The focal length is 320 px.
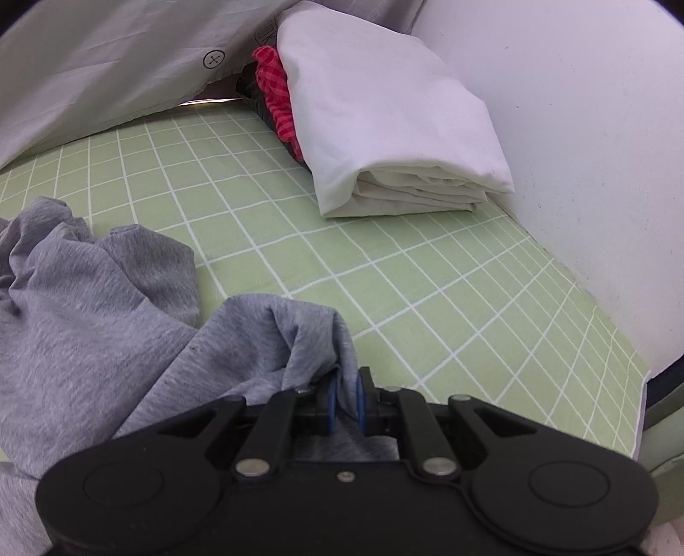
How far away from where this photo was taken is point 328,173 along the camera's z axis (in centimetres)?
22.9

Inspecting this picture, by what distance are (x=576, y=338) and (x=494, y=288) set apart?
124mm

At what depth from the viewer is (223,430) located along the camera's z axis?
70 mm

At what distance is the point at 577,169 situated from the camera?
1.033ft

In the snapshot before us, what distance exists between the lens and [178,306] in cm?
15.7

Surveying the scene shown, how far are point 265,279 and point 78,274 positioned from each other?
123mm

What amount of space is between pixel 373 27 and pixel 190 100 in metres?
0.262

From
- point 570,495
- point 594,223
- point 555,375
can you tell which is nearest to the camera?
point 570,495

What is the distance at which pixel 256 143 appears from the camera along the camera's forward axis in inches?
12.76

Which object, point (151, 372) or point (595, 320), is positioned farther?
point (595, 320)

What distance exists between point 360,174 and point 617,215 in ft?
1.109

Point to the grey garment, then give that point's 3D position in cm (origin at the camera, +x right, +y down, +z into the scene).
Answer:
(98,299), at (-13.3, -0.1, 13.1)

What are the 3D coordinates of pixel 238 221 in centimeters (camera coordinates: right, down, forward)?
(-8.8, -6.2, 23.5)

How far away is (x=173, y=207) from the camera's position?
0.223 meters

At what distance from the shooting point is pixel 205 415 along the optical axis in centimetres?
7.9

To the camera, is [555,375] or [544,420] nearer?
[544,420]

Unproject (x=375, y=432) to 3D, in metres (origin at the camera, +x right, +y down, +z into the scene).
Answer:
(0.008, 0.041, 0.093)

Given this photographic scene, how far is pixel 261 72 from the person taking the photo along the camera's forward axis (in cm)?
27.7
